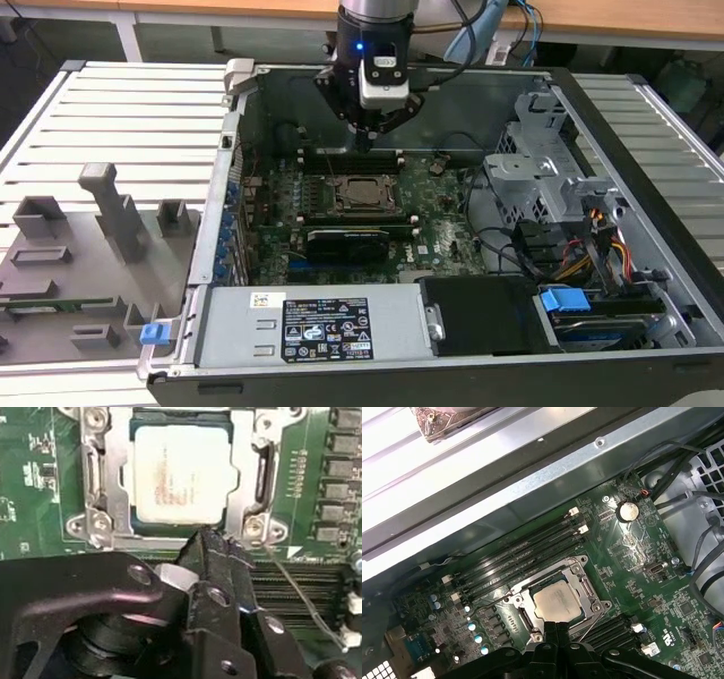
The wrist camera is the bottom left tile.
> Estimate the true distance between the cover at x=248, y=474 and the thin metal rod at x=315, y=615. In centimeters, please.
roughly 8.5 cm
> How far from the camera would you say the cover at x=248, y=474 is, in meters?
roughly 0.225 m
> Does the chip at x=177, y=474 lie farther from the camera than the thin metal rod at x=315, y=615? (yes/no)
no
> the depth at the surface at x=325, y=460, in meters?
roughly 0.229 m
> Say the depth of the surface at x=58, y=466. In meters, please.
roughly 0.230 m
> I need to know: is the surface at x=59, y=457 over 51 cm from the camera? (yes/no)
no
